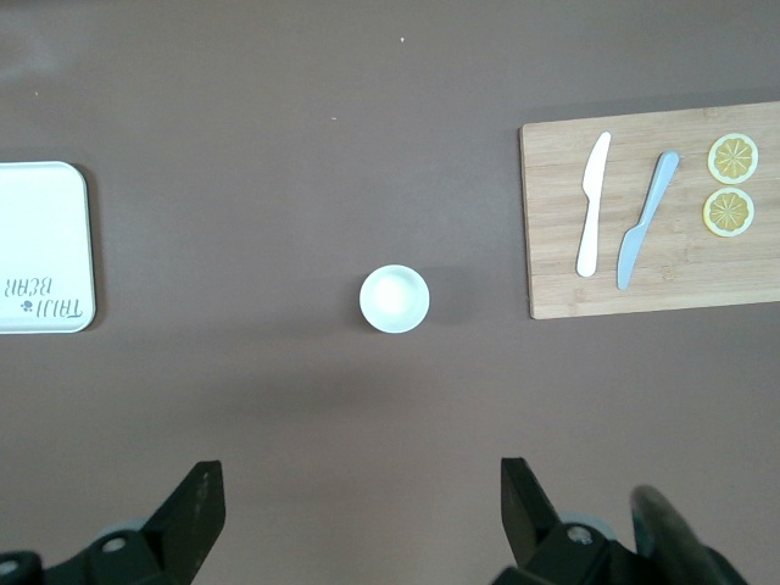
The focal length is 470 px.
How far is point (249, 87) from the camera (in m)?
0.589
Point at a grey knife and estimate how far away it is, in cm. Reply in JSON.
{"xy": [667, 163], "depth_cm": 56.0}
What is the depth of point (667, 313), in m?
0.594
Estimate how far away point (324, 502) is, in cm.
63.0
